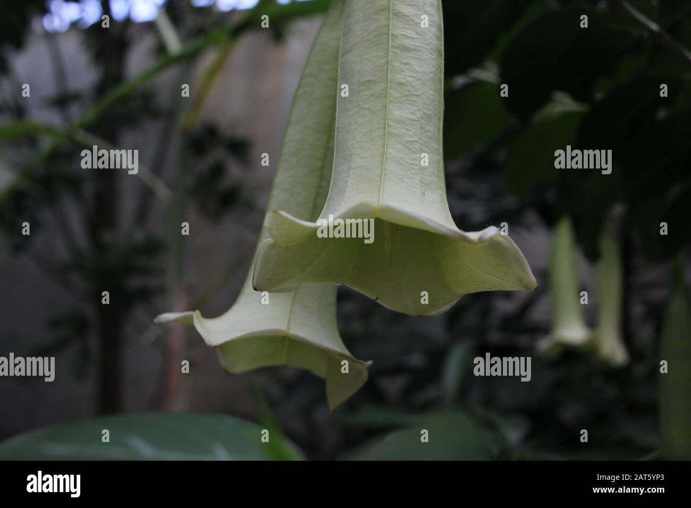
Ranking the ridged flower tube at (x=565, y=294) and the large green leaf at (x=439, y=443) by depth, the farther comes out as the ridged flower tube.
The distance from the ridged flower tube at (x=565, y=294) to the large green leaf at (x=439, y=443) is 0.7 m.
